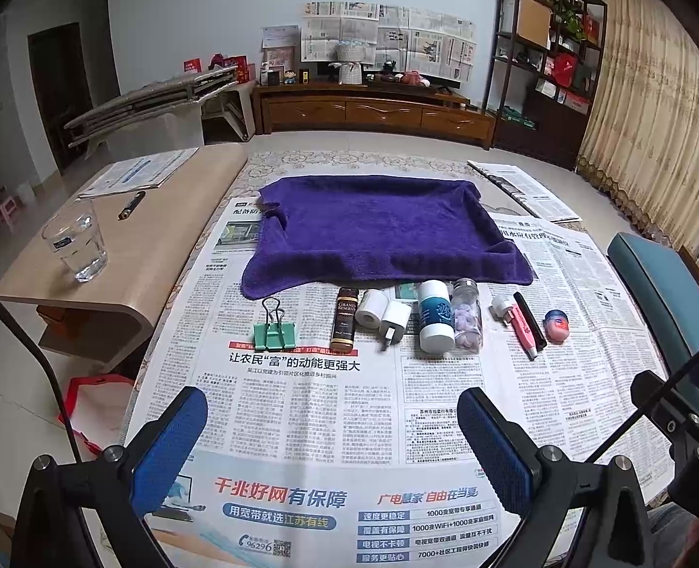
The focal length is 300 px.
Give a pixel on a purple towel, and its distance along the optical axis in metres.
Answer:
(381, 229), 0.440 metres

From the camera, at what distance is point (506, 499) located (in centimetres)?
6.1

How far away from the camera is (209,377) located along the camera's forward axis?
10.41 inches

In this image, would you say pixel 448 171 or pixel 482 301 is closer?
pixel 482 301

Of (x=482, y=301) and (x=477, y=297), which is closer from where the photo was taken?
(x=477, y=297)

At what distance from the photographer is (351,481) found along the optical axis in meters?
0.207

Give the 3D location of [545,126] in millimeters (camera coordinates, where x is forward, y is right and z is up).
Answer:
(1945, 1740, 1419)

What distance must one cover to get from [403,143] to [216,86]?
128.9 cm

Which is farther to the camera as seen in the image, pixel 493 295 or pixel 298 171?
pixel 298 171

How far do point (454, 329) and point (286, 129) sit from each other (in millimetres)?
2202

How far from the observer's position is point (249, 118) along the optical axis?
6.122 feet

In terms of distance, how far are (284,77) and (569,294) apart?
2.242m

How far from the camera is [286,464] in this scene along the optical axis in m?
0.214

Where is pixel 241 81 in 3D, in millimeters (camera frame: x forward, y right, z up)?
(1776, -780, 1548)

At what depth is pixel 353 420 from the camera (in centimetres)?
24.6

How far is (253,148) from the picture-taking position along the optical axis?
180.3 cm

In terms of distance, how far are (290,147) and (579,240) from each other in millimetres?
1753

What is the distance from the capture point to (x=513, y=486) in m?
0.060
